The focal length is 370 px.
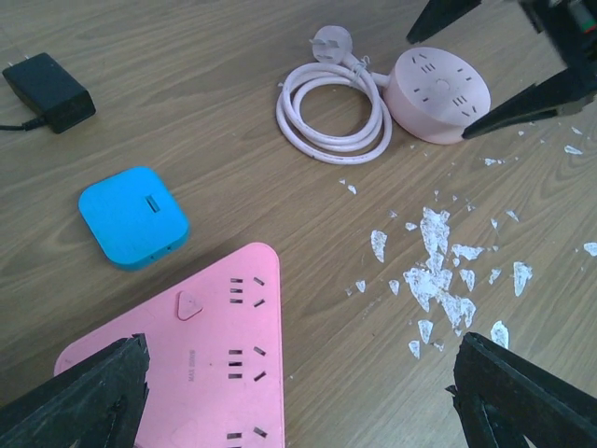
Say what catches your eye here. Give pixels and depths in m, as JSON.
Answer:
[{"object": "blue square box", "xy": [130, 217], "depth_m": 0.244}, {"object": "black adapter", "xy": [46, 89], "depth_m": 0.260}, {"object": "socket", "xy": [197, 374], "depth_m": 0.193}]

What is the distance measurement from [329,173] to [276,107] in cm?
7.9

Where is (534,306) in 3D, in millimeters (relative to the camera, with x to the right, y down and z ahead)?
(197, 65, 301)

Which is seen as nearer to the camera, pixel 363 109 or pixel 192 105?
pixel 192 105

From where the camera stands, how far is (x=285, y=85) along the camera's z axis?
0.323m

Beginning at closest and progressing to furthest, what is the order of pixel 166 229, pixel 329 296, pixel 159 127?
pixel 166 229, pixel 329 296, pixel 159 127

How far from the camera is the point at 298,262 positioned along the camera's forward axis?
0.273 m

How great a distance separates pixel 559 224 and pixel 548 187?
4.2cm

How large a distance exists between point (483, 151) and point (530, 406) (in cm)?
34.9

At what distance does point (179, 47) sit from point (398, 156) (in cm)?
22.7

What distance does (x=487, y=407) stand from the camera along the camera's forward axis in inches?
3.21

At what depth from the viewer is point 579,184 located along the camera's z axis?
37.5 centimetres

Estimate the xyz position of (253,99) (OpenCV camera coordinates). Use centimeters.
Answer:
(-4.0, -11.6, 33.0)

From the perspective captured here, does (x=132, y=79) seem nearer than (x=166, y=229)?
No

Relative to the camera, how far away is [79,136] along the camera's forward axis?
10.98 inches

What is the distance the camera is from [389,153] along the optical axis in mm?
337

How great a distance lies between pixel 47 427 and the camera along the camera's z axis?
0.062m

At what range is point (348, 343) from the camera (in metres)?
0.257
